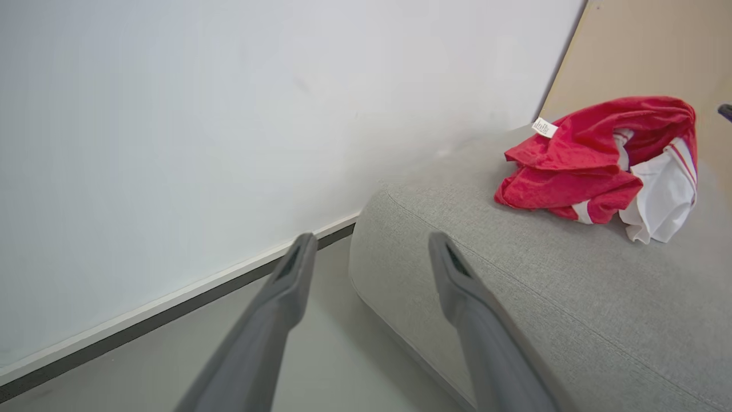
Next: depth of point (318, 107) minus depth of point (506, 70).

-0.44 m

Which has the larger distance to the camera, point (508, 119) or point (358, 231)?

point (508, 119)

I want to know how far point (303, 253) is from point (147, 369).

0.61 m

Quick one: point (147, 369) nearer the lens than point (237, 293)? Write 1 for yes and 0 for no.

1

